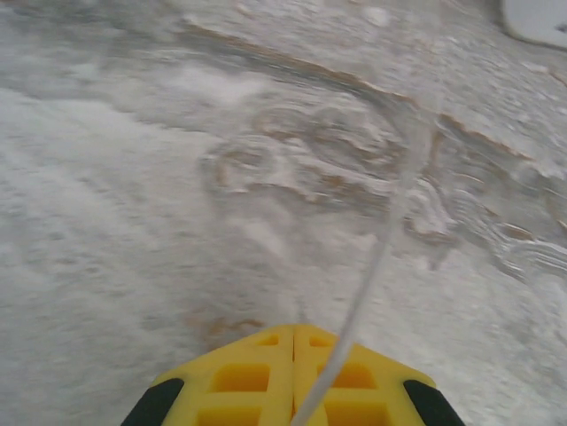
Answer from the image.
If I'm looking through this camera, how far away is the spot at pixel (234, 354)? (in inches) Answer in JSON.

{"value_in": 2.9}

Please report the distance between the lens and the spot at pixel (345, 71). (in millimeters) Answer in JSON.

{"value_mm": 151}

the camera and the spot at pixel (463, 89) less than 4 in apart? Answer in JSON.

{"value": false}

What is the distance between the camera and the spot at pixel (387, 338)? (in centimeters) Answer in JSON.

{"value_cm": 12.8}

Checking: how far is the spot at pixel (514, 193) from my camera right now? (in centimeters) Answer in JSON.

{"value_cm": 15.0}

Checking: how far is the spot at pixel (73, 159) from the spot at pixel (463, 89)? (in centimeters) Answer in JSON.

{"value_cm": 16.6}

